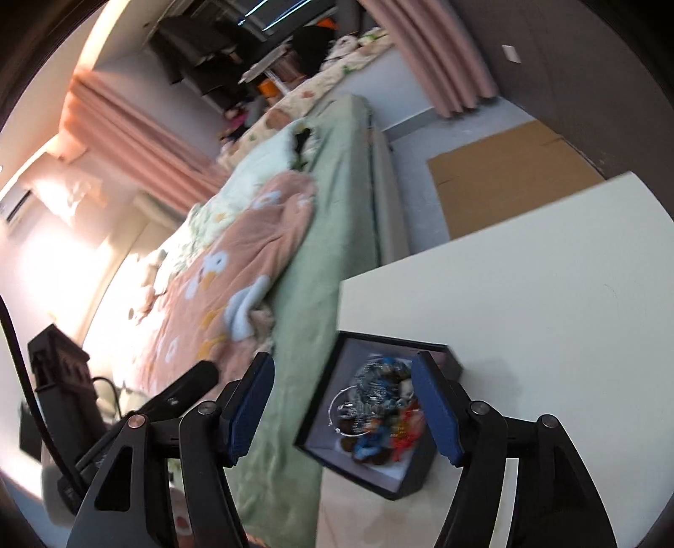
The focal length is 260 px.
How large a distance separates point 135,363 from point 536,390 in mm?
1420

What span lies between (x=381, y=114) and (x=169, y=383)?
5.530 feet

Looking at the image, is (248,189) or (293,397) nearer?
(293,397)

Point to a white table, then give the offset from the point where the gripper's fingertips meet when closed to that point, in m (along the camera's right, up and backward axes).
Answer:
(527, 295), offset (0.167, 0.032, -0.062)

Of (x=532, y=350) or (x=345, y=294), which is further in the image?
(x=345, y=294)

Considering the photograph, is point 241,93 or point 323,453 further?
point 241,93

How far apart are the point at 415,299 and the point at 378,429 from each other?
14.4 centimetres

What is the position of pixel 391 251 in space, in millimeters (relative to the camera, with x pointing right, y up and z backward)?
(119, 93, -606)

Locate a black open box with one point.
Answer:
(405, 481)

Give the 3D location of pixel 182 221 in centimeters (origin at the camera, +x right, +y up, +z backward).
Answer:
(-146.9, 63.4, -202.7)

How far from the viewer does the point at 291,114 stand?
4.432ft

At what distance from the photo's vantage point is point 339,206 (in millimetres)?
511

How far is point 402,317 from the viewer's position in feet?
0.88

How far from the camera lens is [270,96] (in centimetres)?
133.7

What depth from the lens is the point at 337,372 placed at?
0.23m

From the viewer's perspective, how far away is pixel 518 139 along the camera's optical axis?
820 millimetres

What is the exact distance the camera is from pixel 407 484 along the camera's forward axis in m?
0.13

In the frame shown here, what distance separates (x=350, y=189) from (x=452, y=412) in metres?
0.55

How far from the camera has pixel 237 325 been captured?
386 mm
